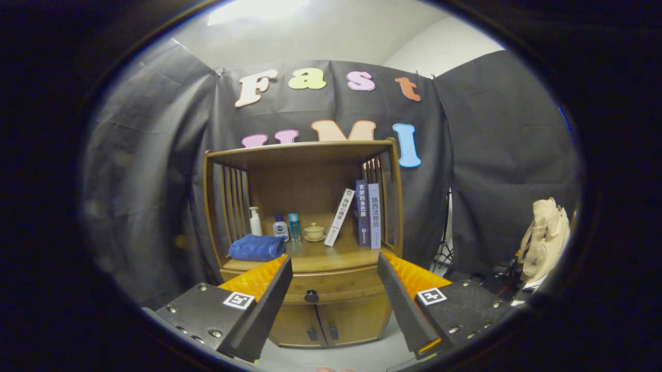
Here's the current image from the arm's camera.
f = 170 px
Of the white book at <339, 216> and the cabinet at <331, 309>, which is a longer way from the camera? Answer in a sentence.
When the white book at <339, 216> and the cabinet at <331, 309> are compared by camera distance, the farther is the white book.

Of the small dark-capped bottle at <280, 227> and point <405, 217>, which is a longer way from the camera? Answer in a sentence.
When the small dark-capped bottle at <280, 227> and point <405, 217> are compared by camera distance, the farther is point <405, 217>.

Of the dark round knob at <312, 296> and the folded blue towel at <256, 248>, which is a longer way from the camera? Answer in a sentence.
When the dark round knob at <312, 296> and the folded blue towel at <256, 248> are compared by camera distance, the farther is the folded blue towel.

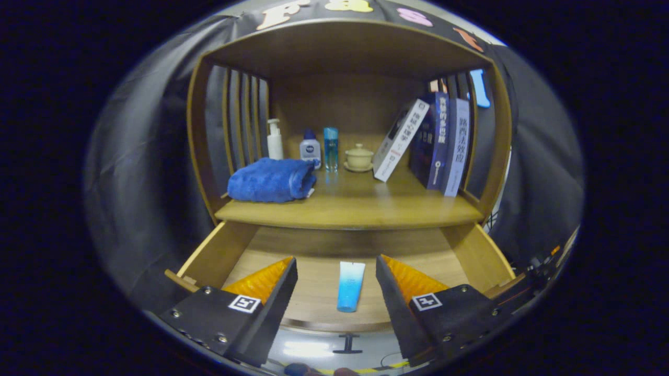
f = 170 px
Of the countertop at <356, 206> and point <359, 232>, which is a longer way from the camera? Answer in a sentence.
When the countertop at <356, 206> and point <359, 232> are compared by camera distance, the farther is point <359, 232>.

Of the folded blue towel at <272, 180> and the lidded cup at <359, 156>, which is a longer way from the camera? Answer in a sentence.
When the folded blue towel at <272, 180> and the lidded cup at <359, 156> are compared by camera distance, the farther is the lidded cup.

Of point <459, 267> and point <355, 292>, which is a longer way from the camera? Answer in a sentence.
When point <459, 267> and point <355, 292> are compared by camera distance, the farther is point <459, 267>.

